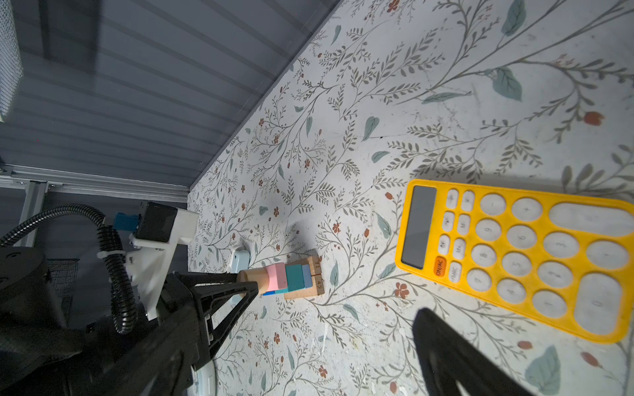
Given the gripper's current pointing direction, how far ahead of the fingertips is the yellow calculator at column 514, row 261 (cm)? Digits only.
6.4
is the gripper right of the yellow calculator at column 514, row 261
no
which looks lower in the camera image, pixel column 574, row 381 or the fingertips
pixel column 574, row 381
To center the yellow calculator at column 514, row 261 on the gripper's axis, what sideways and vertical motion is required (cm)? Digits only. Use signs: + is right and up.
[15.8, -2.9]
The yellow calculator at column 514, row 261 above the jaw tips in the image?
yes
